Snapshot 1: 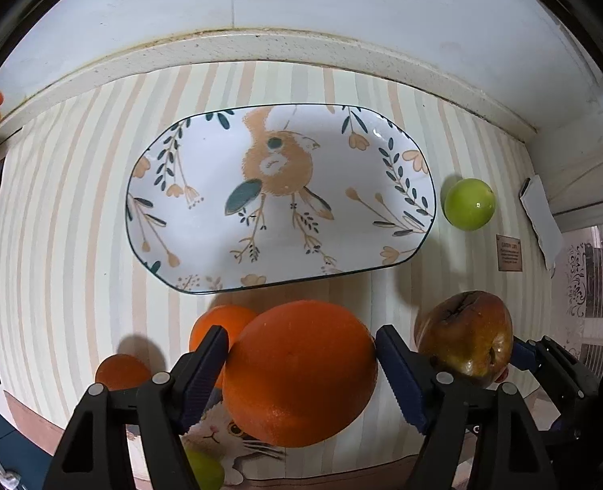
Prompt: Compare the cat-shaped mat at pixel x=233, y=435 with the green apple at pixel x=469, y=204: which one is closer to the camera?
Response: The cat-shaped mat.

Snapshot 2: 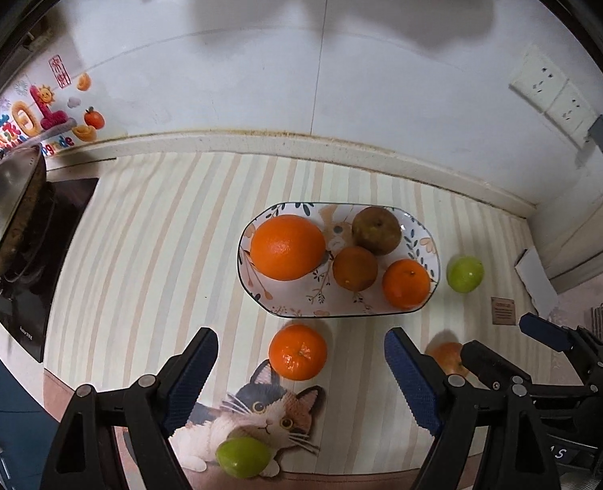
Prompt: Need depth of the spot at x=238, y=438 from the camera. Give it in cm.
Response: Approx. 20.9 centimeters.

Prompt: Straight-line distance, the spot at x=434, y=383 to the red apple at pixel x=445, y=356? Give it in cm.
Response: Approx. 22.8 centimeters.

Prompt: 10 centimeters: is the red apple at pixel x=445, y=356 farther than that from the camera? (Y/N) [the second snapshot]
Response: Y.

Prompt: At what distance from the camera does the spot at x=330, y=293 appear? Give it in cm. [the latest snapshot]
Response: Approx. 30.8 centimeters.

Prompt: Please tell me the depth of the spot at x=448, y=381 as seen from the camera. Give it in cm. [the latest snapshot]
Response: Approx. 6.5 centimeters.

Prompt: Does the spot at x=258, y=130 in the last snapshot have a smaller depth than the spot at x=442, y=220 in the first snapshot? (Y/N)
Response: N.

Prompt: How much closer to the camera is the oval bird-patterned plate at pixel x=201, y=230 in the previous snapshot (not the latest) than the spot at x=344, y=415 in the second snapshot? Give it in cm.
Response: 5.5 centimeters.

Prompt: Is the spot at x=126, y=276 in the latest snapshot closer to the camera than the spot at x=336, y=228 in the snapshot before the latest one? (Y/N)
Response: N.

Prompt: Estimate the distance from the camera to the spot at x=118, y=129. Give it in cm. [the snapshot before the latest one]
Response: Approx. 20.1 centimeters.

